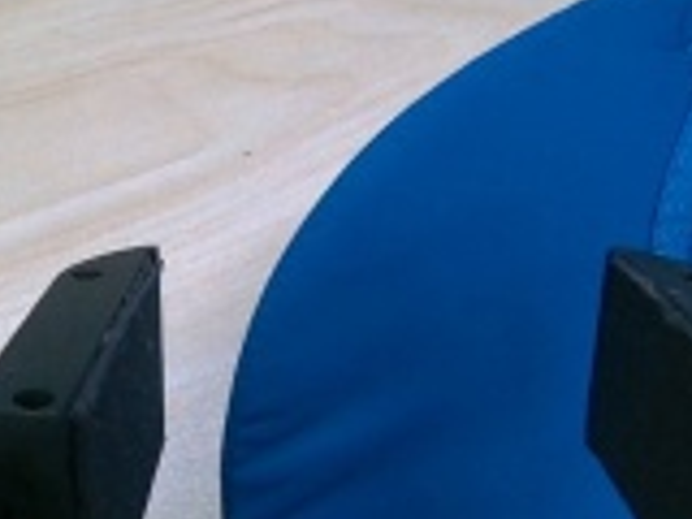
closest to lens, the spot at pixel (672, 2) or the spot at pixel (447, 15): The spot at pixel (672, 2).
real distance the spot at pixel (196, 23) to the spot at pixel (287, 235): 6 cm.
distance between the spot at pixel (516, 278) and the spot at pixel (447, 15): 9 cm.
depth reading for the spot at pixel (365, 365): 12 cm.
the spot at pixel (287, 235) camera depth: 17 cm.
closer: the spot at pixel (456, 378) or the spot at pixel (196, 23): The spot at pixel (456, 378).
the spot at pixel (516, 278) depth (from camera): 13 cm.
